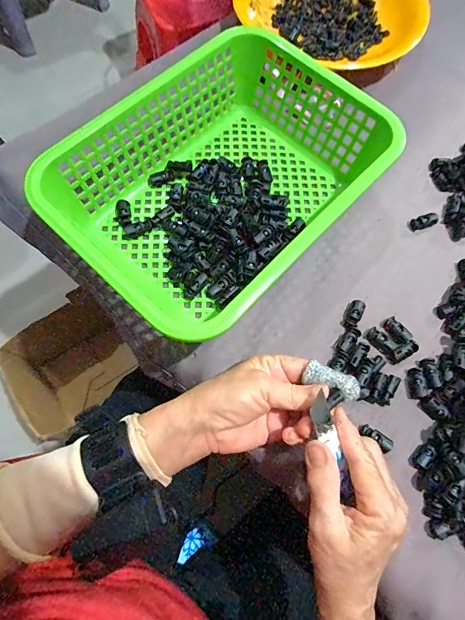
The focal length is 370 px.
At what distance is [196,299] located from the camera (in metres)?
0.357

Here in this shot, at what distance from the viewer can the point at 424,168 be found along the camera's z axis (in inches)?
16.93

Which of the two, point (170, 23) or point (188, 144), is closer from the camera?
point (188, 144)

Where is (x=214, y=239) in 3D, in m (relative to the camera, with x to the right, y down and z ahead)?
(-0.018, -0.070, 0.365)

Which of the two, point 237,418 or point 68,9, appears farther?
point 68,9

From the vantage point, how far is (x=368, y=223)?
400 mm

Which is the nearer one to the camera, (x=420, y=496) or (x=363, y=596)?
(x=363, y=596)

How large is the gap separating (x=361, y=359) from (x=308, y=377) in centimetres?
6.9

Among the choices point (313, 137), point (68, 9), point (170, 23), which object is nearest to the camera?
point (313, 137)

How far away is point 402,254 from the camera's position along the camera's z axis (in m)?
0.391

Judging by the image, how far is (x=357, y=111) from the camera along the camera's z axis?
36.6 cm

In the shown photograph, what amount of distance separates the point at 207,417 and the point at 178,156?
29.0 centimetres

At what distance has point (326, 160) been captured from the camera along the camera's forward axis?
41.9 centimetres

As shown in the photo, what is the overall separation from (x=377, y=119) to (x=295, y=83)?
0.098m

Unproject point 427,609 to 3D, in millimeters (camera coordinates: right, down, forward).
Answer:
(155, 238, 294)

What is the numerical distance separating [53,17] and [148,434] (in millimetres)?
1376

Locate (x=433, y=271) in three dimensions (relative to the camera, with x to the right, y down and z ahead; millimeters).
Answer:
(210, -40, 386)

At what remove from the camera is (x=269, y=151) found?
42.7 cm

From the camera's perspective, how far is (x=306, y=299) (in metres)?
0.368

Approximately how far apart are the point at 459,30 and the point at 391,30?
0.111 metres

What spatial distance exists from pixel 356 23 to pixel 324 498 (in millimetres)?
579

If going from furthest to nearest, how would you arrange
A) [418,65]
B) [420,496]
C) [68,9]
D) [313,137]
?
[68,9], [418,65], [313,137], [420,496]

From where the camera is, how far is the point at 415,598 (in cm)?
29.8
